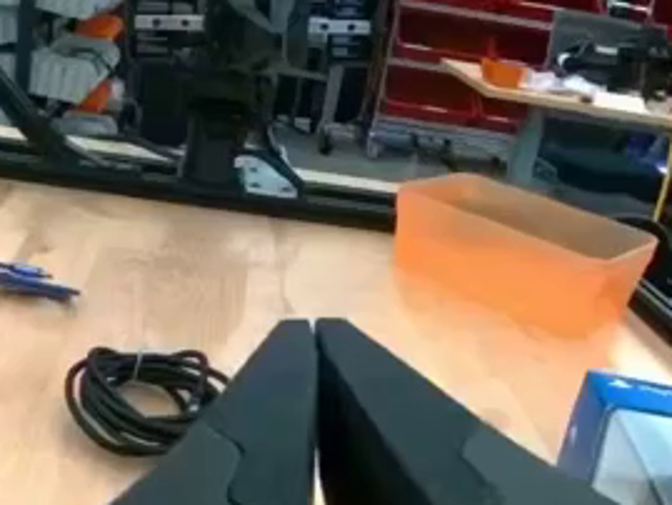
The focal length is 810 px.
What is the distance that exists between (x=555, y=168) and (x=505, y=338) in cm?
280.5

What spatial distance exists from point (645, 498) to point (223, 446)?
0.338 metres

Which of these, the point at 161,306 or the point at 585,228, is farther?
the point at 585,228

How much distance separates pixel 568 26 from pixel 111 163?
2.542m

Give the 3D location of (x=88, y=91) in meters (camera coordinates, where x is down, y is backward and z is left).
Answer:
(-0.560, -2.701, 0.861)

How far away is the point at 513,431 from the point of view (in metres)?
0.487

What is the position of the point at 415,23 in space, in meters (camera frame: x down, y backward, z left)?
(-1.205, -4.275, -0.407)

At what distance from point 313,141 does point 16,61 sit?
2.266m

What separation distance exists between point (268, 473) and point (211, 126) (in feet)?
2.262

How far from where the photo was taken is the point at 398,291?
65.1cm

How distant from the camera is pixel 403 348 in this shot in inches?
21.94

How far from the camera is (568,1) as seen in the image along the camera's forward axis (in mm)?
4307

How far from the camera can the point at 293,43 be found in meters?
0.570

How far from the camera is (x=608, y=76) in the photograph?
2776mm

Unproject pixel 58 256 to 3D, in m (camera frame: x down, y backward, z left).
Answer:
(0.003, -0.576, 0.205)

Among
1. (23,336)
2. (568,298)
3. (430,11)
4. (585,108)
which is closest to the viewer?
(23,336)

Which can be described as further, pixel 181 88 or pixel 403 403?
pixel 181 88

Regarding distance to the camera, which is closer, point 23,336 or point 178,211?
point 23,336

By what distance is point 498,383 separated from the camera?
1.773 feet

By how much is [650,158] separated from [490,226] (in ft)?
10.272

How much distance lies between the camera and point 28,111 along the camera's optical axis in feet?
2.271

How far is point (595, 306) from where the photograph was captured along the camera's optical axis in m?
0.620

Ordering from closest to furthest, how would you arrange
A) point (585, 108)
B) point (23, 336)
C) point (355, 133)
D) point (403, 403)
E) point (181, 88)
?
point (403, 403)
point (23, 336)
point (181, 88)
point (585, 108)
point (355, 133)
